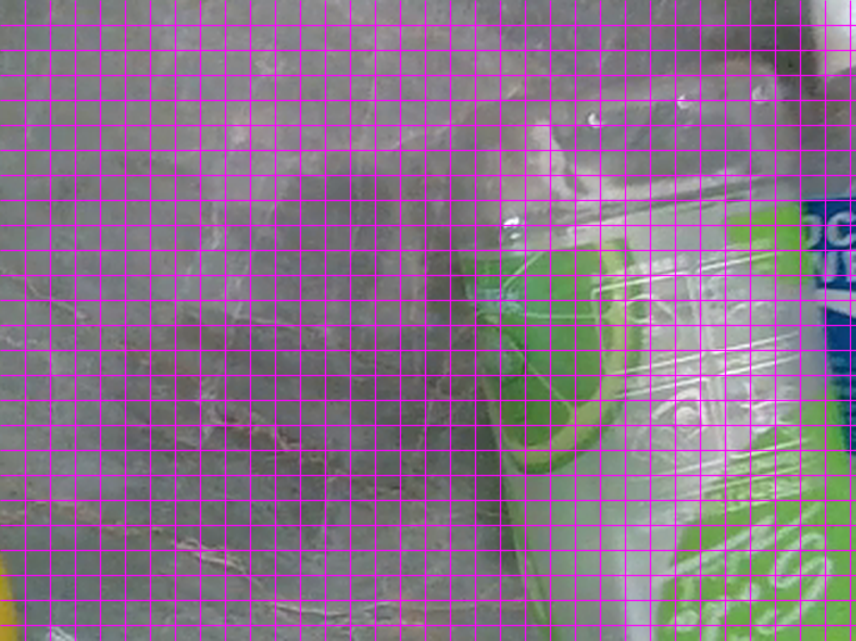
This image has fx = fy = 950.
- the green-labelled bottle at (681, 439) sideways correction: 3.3cm to the right
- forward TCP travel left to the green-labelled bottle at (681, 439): 4.6cm
